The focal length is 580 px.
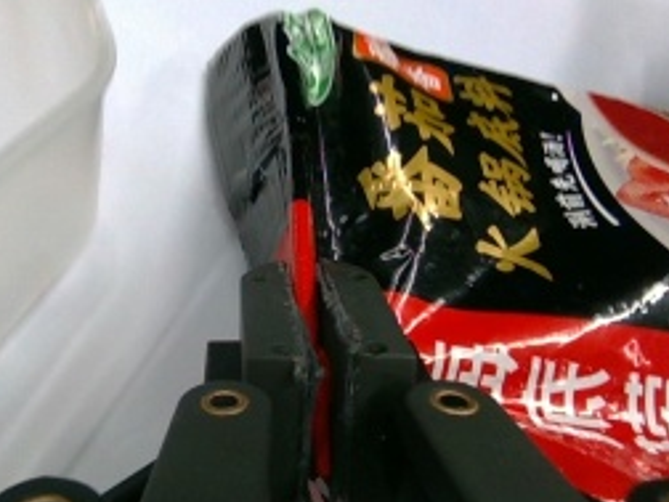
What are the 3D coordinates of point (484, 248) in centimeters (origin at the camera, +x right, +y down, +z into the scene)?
(2.9, 0.0, 11.7)

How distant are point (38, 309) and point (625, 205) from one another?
14.3 cm

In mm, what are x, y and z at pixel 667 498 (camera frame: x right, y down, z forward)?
(32, 24, 61)

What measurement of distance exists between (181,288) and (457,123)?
8.1cm

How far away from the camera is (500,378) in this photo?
0.101m

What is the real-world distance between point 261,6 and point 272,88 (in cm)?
11.7

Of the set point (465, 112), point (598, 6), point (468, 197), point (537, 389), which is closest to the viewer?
point (537, 389)

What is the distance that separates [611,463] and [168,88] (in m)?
0.165

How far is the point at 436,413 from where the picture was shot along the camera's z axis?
7.0cm

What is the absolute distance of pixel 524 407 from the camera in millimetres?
100

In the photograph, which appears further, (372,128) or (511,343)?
(372,128)

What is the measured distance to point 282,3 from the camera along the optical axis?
9.77 inches

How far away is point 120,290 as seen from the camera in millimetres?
138

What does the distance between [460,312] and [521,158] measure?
65mm

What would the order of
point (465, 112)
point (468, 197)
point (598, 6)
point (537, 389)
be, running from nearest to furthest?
point (537, 389), point (468, 197), point (465, 112), point (598, 6)

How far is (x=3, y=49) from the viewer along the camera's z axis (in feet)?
0.410

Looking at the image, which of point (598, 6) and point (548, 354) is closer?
point (548, 354)

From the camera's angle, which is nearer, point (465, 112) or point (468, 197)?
point (468, 197)

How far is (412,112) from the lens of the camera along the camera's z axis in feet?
0.474

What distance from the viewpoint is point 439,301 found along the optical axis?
104 mm

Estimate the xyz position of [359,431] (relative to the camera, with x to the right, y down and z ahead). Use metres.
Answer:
(0.003, 0.024, 0.077)

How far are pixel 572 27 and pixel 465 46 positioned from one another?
67mm

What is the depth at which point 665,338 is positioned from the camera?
116 millimetres
